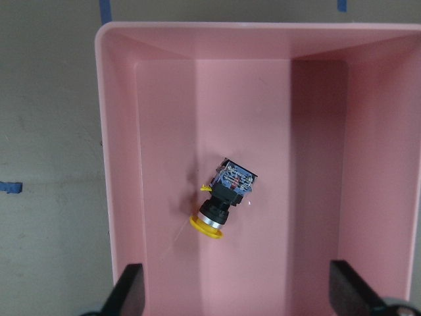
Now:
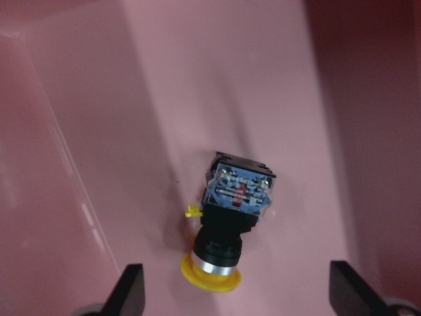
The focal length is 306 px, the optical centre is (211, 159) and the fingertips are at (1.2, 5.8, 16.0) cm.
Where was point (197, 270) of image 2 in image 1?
[199, 222]
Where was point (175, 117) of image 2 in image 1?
[206, 132]
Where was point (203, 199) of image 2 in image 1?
[212, 182]
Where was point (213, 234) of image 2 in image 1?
[215, 202]
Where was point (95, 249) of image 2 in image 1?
[137, 204]
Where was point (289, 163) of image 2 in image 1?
[264, 174]
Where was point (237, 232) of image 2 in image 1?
[229, 204]
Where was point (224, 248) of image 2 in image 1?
[219, 211]
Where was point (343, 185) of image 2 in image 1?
[293, 196]
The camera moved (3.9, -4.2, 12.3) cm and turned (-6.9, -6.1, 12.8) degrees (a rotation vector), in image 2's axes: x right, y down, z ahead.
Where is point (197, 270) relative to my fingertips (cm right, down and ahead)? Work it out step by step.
Match in image 1: (199, 222)
Lens distortion: small
With the camera's turn undone = (199, 222) rotated by (6.9, 6.1, -12.8) degrees = (241, 182)
Disparity in y = 182 − 270 = -88 px
Pixels from centre = 182 − 159 = 23 px
Depth = (focal length × move down − pixels from centre × move ahead) ÷ disparity = (306 × (-4.2) − 23 × 12.3) ÷ (-88) = (-1285.2 − 282.9) ÷ (-88) = -1568.1 ÷ (-88) = 17.8 cm
Right of the camera = (x − centre x) × depth ÷ focal length = (197 − 211) × 17.8 ÷ 306 = -0.8 cm
Down from the camera = (y − centre y) × depth ÷ focal length = (270 − 159) × 17.8 ÷ 306 = 6.5 cm
Offset = (right, down, depth) − fingertips = (-0.8, 6.5, 17.8) − (1.2, 5.8, 16.0) = (-2.0, 0.7, 1.8) cm
Is that point where the fingertips would close? no
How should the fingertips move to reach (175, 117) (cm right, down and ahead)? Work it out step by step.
Match in image 1: (206, 132)
Lens distortion: small
With the camera's turn undone = (206, 132) rotated by (6.9, 6.1, -12.8) degrees = (228, 93)
Disparity in x = 228 − 175 = 53 px
Pixels from centre = 228 − 211 = 17 px
Depth = (focal length × move right − pixels from centre × move ahead) ÷ disparity = (306 × 3.9 − 17 × 12.3) ÷ 53 = (1193.4 − 209.1) ÷ 53 = 984.3 ÷ 53 = 18.6 cm
Right of the camera = (x − centre x) × depth ÷ focal length = (175 − 211) × 18.6 ÷ 306 = -2.2 cm
Down from the camera = (y − centre y) × depth ÷ focal length = (117 − 159) × 18.6 ÷ 306 = -2.6 cm
Offset = (right, down, depth) − fingertips = (-2.2, -2.6, 18.6) − (1.2, 5.8, 16.0) = (-3.4, -8.4, 2.6) cm
Is that point where the fingertips would close? no
